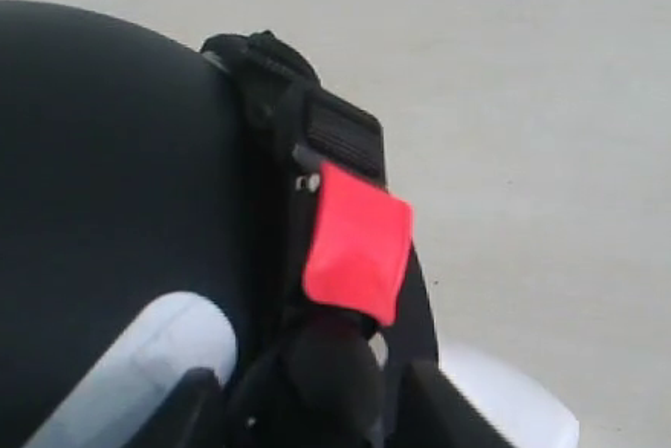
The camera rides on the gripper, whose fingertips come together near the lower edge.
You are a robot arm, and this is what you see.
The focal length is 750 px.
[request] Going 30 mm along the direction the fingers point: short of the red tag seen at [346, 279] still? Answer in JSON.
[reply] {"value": false}
